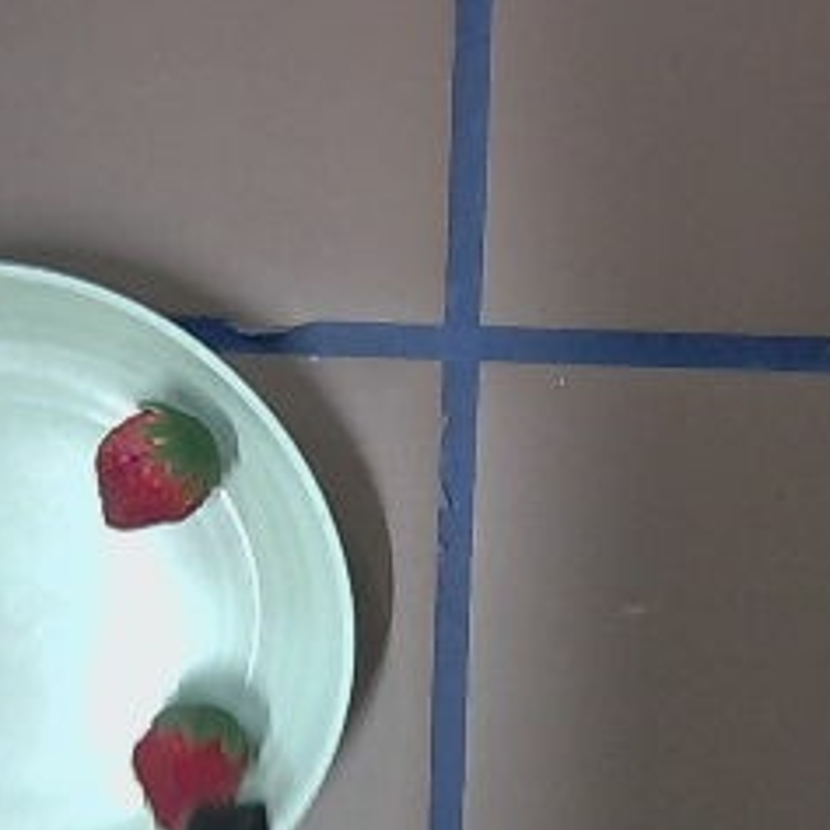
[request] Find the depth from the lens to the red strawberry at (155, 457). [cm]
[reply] 42.6 cm.
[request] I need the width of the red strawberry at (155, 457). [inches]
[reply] 1.2 in.
